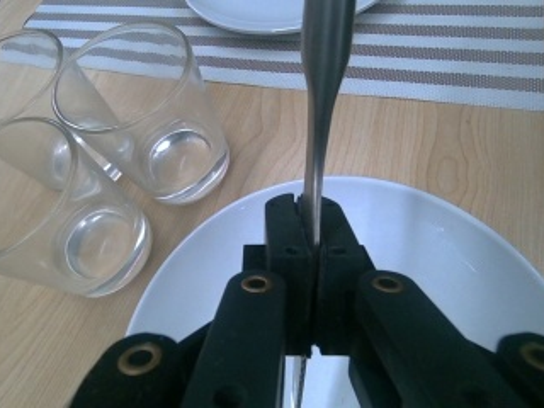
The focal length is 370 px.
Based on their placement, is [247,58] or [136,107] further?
[247,58]

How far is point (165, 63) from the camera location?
215 mm

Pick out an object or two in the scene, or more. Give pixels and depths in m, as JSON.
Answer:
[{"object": "round white plate", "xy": [444, 247], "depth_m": 0.182}]

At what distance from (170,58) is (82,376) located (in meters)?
0.18

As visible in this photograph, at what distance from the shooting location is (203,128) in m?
0.20

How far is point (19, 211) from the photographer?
0.20 m

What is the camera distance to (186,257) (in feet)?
0.64

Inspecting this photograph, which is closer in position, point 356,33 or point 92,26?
point 356,33

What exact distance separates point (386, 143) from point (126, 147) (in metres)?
0.15

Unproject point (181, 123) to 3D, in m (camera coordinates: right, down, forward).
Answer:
(-0.044, -0.039, 0.178)

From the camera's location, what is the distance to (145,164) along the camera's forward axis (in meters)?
0.19

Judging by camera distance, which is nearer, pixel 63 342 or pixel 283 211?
pixel 283 211

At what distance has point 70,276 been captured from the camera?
0.18m

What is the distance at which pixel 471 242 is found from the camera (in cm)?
17.6

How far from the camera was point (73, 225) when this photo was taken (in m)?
0.16

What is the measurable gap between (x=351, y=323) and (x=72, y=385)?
185 millimetres

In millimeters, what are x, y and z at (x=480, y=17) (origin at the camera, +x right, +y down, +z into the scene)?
(148, -133, 265)

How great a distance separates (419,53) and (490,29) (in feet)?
0.17
